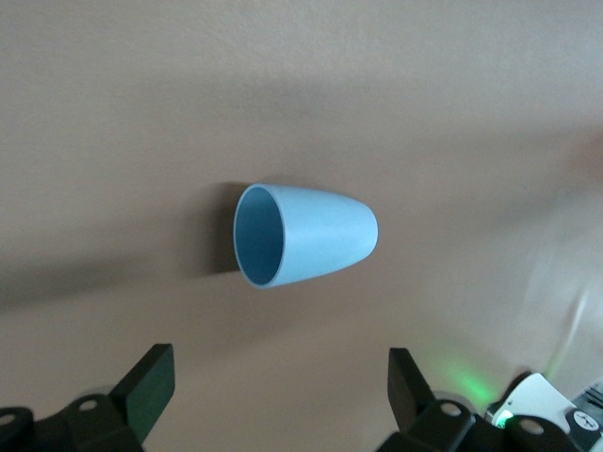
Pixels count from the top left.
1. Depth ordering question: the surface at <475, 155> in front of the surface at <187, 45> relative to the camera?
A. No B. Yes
A
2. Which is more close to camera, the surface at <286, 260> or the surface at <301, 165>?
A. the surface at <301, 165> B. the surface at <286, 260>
B
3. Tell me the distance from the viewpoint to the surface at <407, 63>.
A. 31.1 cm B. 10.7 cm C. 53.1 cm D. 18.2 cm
A
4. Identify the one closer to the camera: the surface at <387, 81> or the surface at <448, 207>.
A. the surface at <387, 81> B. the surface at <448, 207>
A
